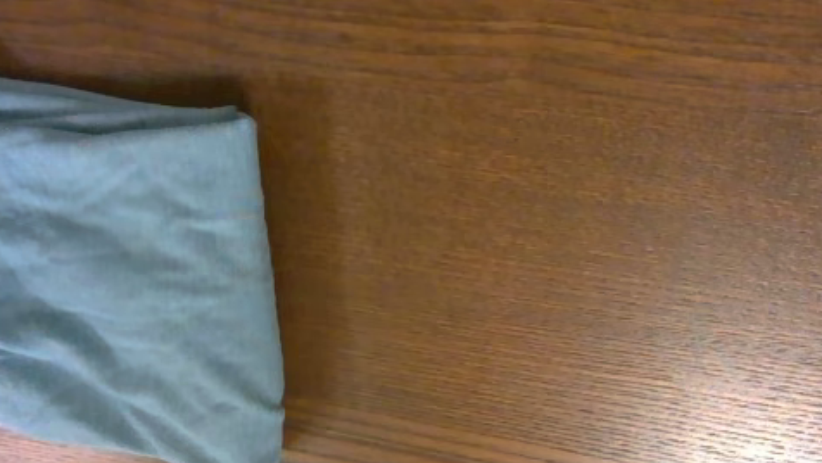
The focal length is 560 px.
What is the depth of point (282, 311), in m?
0.224
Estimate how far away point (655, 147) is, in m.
0.182
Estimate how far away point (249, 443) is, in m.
0.224
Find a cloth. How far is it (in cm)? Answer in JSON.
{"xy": [109, 344], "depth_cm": 22.1}
